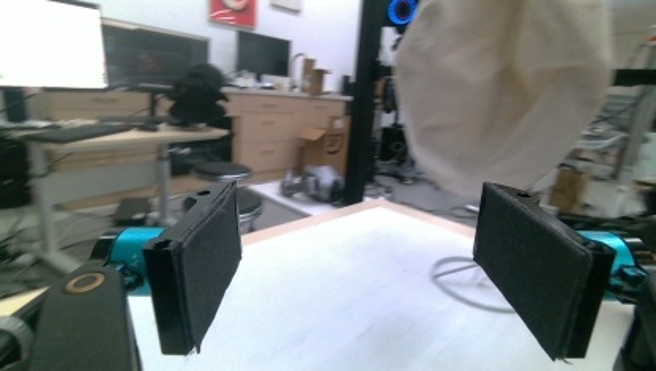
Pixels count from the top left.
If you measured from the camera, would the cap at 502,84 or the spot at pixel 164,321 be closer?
the spot at pixel 164,321
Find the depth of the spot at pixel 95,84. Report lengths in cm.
around 151.8 centimetres
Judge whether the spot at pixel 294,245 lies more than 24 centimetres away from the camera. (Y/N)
Y
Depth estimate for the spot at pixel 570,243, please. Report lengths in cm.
around 6.9 centimetres
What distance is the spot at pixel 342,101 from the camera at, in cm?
around 381.6 centimetres
